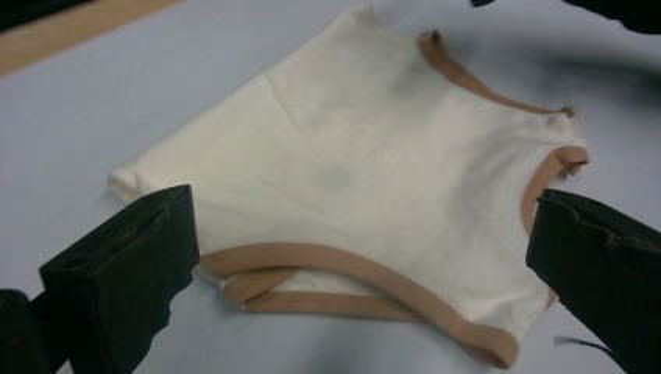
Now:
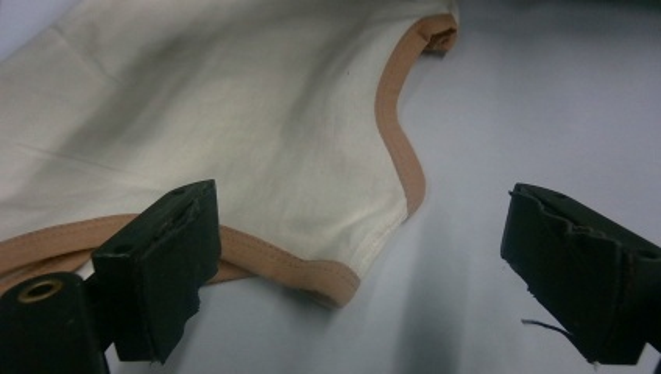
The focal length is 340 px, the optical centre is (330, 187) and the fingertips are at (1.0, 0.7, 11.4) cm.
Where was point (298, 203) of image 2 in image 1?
[469, 275]
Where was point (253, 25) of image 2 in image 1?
[413, 112]
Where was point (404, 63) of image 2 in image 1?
[545, 179]
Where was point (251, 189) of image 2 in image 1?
[426, 252]
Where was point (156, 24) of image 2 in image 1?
[336, 88]
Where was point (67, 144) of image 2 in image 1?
[269, 172]
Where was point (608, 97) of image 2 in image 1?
out of view
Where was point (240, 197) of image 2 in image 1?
[417, 256]
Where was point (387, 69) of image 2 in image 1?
[532, 181]
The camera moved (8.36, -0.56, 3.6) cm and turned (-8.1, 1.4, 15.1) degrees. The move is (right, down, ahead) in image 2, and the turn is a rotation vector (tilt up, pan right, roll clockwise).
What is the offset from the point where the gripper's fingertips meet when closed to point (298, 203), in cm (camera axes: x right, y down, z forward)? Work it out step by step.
Match in image 1: (469, 275)
Lens distortion: small
Corrected for the turn = (469, 275) rotated by (8.1, -1.4, -15.1) degrees = (468, 188)
Shift in x = 468 − 298 = 170 px
Pixels from centre = 468 − 330 = 138 px
Depth = (focal length × move right − pixels from centre × move ahead) / shift = (340 × 8.36 − 138 × 3.6) / 170 = (2842.4 − 496.8) / 170 = 2345.6 / 170 = 13.8 cm
Right of the camera = (x − centre x) × depth / focal length = (298 − 330) × 13.8 / 340 = -1.3 cm
Down from the camera = (y − centre y) × depth / focal length = (203 − 187) × 13.8 / 340 = 0.6 cm
From the fingertips = (right, down, depth) − fingertips = (-1.3, 0.6, 13.8) − (1.0, 0.7, 11.4) = (-2.3, -0.1, 2.4) cm
Between the fingers? no
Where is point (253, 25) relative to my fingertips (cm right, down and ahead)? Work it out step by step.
Match in image 1: (413, 112)
Lens distortion: small
Corrected for the turn = (413, 112) rotated by (8.1, -1.4, -15.1) degrees = (378, 42)
Shift in x = 378 − 253 = 125 px
Pixels from centre = 378 − 330 = 48 px
Depth = (focal length × move right − pixels from centre × move ahead) / shift = (340 × 8.36 − 48 × 3.6) / 125 = (2842.4 − 172.8) / 125 = 2669.6 / 125 = 21.4 cm
Right of the camera = (x − centre x) × depth / focal length = (253 − 330) × 21.4 / 340 = -4.8 cm
Down from the camera = (y − centre y) × depth / focal length = (25 − 187) × 21.4 / 340 = -10.2 cm
From the fingertips = (right, down, depth) − fingertips = (-4.8, -10.2, 21.4) − (1.0, 0.7, 11.4) = (-5.8, -10.9, 10.0) cm
Between the fingers? no
